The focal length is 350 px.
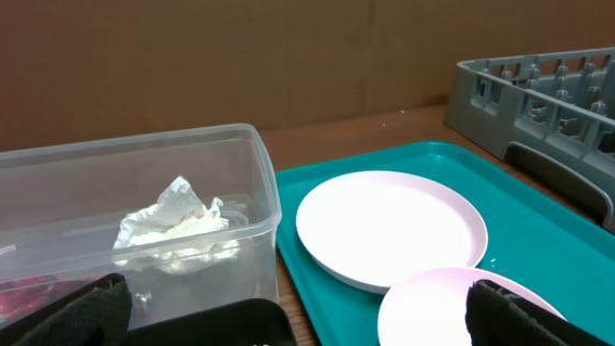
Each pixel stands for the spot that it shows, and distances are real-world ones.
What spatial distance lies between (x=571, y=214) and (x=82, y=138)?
65.0 cm

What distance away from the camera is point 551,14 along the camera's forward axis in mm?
691

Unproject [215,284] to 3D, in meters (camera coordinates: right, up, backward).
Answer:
(-0.062, -0.075, -0.235)

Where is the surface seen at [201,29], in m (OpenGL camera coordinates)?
(-0.156, 0.211, -0.512)

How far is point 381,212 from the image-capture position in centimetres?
39.3

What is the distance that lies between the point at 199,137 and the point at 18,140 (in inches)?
13.79

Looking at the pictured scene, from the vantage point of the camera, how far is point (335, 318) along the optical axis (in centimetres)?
28.3

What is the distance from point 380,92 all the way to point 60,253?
1.778 ft

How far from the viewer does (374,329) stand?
27.3cm

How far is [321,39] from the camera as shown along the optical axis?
0.573m

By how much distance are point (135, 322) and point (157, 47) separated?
40.8 centimetres

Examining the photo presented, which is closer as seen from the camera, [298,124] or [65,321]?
[65,321]

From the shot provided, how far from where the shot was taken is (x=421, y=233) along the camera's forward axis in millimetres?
359

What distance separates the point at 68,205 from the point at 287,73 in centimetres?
36.9

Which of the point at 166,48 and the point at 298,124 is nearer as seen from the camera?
the point at 166,48

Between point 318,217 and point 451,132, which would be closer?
point 318,217

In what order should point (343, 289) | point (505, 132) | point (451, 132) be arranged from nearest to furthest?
point (343, 289) < point (505, 132) < point (451, 132)

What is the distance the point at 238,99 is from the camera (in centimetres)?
57.9

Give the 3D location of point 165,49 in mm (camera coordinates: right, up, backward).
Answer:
(-209, 182, -510)

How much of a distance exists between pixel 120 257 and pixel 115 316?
0.133m

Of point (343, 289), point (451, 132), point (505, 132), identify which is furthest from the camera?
point (451, 132)

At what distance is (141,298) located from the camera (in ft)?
0.731

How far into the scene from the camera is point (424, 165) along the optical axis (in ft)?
1.602
